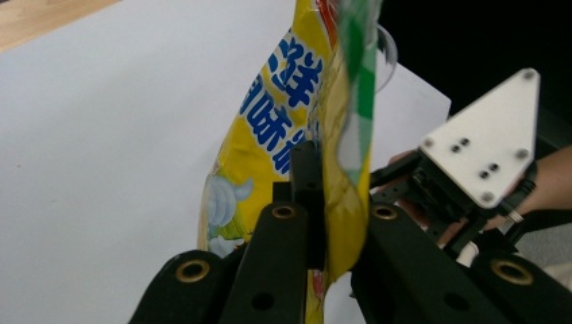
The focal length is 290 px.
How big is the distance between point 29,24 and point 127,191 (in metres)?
0.254

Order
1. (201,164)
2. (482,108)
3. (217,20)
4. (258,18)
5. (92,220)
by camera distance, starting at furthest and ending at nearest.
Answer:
(258,18), (217,20), (201,164), (92,220), (482,108)

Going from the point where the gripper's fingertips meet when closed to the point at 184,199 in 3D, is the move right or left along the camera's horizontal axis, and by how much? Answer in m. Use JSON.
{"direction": "left", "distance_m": 0.114}

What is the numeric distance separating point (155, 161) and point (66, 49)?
0.578ft

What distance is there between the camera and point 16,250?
0.763ft

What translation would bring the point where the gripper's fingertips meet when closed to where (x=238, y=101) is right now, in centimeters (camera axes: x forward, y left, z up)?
(27.0, 7.2, 8.1)

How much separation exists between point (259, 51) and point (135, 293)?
1.149 feet

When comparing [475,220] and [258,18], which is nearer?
[475,220]

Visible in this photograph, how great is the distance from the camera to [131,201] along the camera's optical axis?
0.280 meters

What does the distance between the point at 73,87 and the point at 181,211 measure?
0.184 m

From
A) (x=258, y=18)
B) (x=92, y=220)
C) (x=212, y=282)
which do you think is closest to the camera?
(x=212, y=282)

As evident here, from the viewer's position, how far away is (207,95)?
1.215 feet

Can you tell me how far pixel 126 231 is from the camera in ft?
0.872

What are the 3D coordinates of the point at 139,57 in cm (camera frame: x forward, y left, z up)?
(36.3, 18.3, 13.1)

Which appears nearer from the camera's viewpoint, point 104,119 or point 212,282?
point 212,282

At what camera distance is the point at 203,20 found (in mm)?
431

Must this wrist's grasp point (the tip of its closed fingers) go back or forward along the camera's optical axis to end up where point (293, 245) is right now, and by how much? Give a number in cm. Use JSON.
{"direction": "back", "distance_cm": 4.8}

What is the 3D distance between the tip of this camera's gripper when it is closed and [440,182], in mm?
131

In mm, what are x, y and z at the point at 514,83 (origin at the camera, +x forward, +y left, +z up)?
(180, -142, 49)

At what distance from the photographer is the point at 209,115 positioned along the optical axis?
0.357m

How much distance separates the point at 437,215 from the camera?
0.223 metres

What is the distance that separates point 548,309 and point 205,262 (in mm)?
63

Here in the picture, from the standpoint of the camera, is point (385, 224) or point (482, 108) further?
point (482, 108)

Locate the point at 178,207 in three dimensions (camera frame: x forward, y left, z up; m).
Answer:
(0.293, 0.107, -0.045)

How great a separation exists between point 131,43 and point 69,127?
0.458ft

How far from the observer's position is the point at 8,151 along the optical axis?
10.43 inches

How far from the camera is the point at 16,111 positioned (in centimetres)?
28.4
